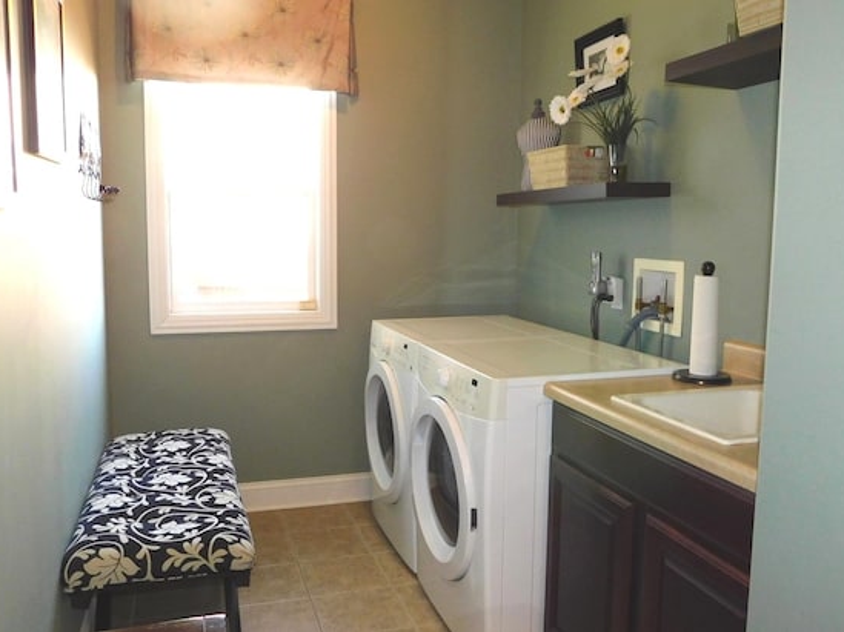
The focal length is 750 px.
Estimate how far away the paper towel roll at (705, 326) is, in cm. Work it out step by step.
Edge pixels: (706, 275), (702, 377)
Real size ≈ 27.4 cm
Apparent size = √((706 - 702)² + (377 - 275)²) = 102 px
Distance from the camera = focal length · real size / apparent size = 750 · 27.4 / 102 = 201.5 cm
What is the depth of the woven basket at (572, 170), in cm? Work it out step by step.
Edge pixels: (528, 170), (608, 159)
Real size ≈ 27.9 cm
Apparent size = √((608 - 528)² + (170 - 159)²) = 81 px
Distance from the camera = focal length · real size / apparent size = 750 · 27.9 / 81 = 258.3 cm
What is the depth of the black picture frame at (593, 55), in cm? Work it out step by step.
Edge pixels: (600, 25), (602, 101)
Real size ≈ 28.4 cm
Apparent size = √((602 - 600)² + (101 - 25)²) = 76 px
Distance from the camera = focal length · real size / apparent size = 750 · 28.4 / 76 = 280.3 cm
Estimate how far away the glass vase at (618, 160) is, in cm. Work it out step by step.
Edge pixels: (616, 143), (618, 182)
Real size ≈ 13.0 cm
Apparent size = √((618 - 616)² + (182 - 143)²) = 39 px
Distance from the camera = focal length · real size / apparent size = 750 · 13.0 / 39 = 250.0 cm
